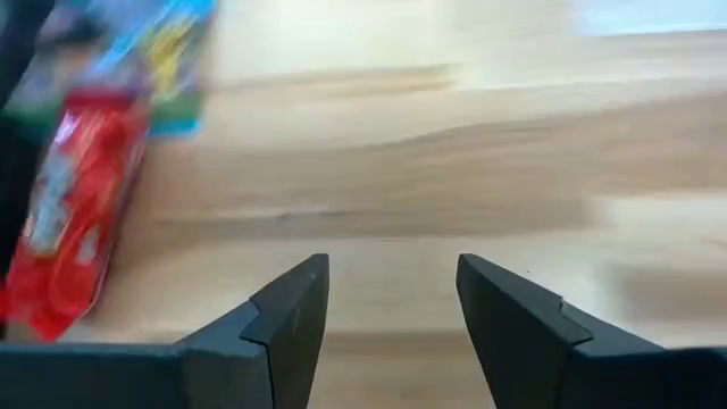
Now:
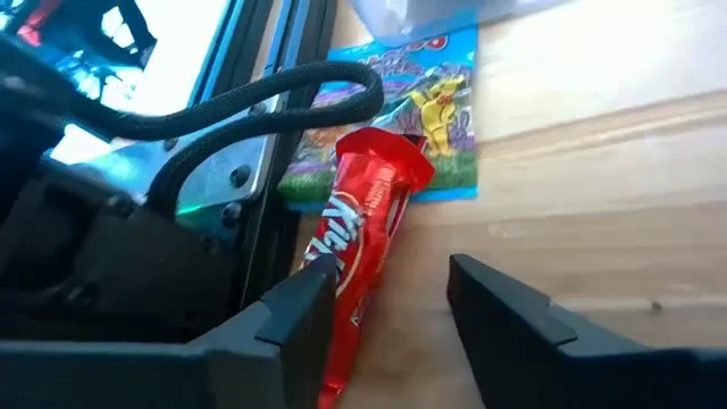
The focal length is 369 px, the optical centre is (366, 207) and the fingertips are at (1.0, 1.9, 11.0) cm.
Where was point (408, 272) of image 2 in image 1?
[145, 192]
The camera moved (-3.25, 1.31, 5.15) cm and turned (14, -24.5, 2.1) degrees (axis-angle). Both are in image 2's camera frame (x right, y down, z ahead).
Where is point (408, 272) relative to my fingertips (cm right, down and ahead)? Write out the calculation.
In image 1: (145, 192)
Lens distortion: small
Corrected for the turn = (145, 192) rotated by (-14, 24.5, -2.1) degrees = (324, 285)
Parallax in x = 324 - 408 = -84 px
Pixels from centre = 324 - 366 = -42 px
Depth = (focal length · move right - pixels from centre · move ahead) / parallax = (369 · (-3.25) - (-42) · 5.15) / (-84) = (-1199.25 - (-216.3)) / (-84) = -982.95 / (-84) = 11.7 cm
Right of the camera = (x - centre x) · depth / focal length = (408 - 366) · 11.7 / 369 = 1.3 cm
Down from the camera = (y - centre y) · depth / focal length = (272 - 207) · 11.7 / 369 = 2.1 cm
From the fingertips = (right, down, depth) - fingertips = (1.3, 2.1, 11.7) - (1.0, 1.9, 11.0) = (0.3, 0.2, 0.7) cm
Would closing now pinch that exact spot? maybe
